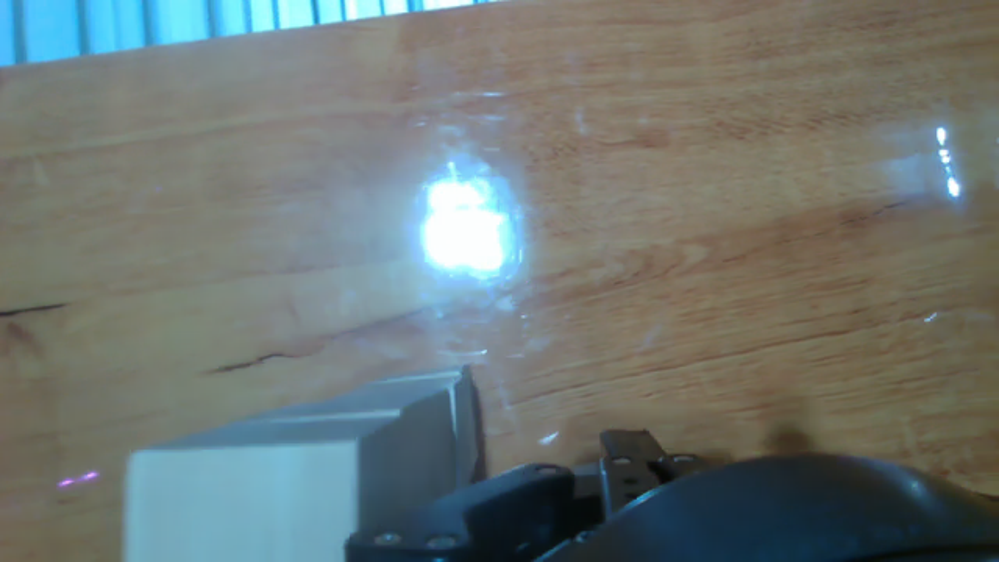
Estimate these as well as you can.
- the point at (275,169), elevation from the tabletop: 0.0 centimetres
